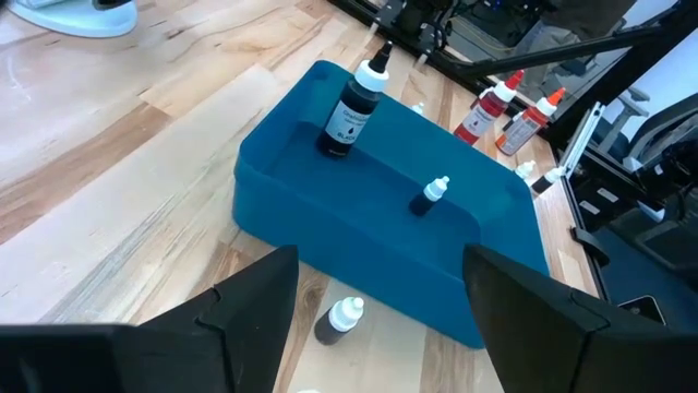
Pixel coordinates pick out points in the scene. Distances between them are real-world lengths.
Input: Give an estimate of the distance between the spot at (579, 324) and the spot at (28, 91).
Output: around 355 millimeters
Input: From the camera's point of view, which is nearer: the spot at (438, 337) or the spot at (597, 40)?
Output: the spot at (438, 337)
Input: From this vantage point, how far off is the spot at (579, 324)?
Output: around 59 millimeters
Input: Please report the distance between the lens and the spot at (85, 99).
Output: around 276 millimeters
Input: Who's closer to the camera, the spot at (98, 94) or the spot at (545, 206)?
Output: the spot at (98, 94)
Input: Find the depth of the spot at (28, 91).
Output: around 258 millimeters
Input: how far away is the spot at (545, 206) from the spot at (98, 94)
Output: around 561 millimeters
